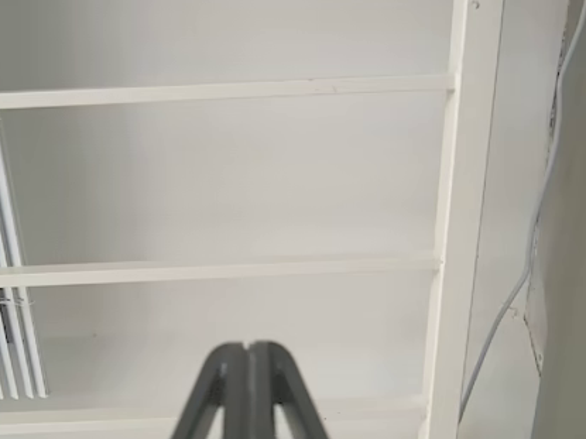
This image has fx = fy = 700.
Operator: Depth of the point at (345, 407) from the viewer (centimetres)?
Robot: Estimated at 84.3 centimetres.
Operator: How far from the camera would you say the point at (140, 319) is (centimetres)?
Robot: The depth is 103.8 centimetres.
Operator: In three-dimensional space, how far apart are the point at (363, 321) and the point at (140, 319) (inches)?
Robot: approx 13.5 inches
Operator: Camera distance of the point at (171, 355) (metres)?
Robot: I'd say 1.057 metres.
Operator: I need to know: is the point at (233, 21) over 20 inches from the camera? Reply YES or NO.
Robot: YES.
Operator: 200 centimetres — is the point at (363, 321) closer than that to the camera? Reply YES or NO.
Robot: YES.
